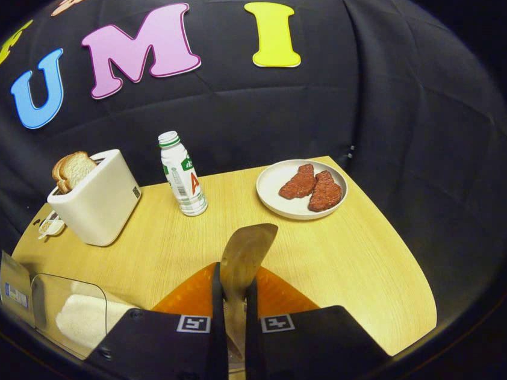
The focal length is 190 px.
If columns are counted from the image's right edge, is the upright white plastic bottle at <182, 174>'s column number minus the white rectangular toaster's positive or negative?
negative

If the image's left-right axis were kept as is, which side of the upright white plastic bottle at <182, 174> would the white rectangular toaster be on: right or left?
left

